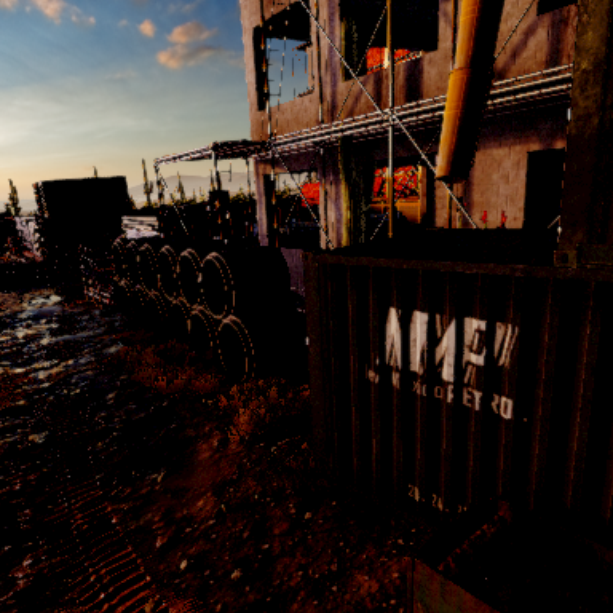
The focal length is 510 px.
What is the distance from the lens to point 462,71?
20.0ft

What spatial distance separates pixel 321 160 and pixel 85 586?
455 inches

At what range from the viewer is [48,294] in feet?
63.9

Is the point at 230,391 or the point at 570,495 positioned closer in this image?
the point at 570,495

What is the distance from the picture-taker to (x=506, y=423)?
4.04 metres

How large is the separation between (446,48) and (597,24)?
7.65 metres

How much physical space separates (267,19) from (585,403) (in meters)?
14.3

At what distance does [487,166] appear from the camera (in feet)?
32.1

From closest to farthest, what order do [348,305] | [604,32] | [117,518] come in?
[604,32] → [348,305] → [117,518]

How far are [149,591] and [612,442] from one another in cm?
382

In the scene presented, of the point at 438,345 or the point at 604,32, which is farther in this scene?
the point at 438,345

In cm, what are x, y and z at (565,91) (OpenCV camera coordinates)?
(384, -316, 826)

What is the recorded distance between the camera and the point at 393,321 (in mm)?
4640

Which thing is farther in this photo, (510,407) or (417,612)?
(510,407)

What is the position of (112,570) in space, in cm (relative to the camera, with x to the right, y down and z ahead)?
(-182, 248, 446)

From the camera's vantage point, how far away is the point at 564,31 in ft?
27.6

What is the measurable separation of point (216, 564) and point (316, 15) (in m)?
12.2

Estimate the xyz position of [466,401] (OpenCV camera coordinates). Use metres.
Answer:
(1.32, 0.81, 4.29)

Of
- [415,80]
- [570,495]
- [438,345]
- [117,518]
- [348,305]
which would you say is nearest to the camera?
[570,495]

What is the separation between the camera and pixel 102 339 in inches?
510

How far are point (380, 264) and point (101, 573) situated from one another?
379 centimetres

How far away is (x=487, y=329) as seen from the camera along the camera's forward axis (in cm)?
402

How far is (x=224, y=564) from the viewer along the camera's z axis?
4499mm
